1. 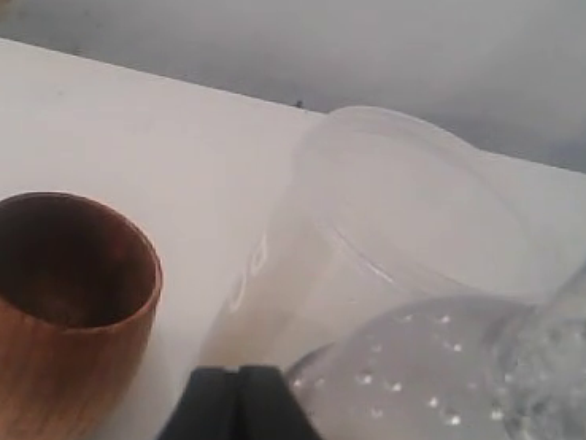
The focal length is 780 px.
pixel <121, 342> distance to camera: 25.2 centimeters
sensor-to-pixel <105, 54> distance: 55.4 centimeters
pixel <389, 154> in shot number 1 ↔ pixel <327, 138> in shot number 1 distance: 2.7 centimeters
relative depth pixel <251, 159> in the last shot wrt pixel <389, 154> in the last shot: 21.2 centimeters
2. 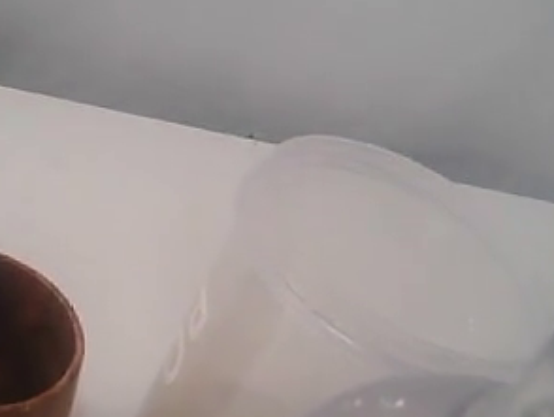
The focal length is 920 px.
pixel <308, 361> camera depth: 24.6 centimeters
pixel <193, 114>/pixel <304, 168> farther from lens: Pixel <193, 114>
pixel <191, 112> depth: 61.3 centimeters
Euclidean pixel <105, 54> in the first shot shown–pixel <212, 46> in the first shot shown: 7.9 centimeters
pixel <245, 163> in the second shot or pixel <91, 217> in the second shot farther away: Pixel <245, 163> in the second shot
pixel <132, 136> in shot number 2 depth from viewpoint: 54.0 centimeters
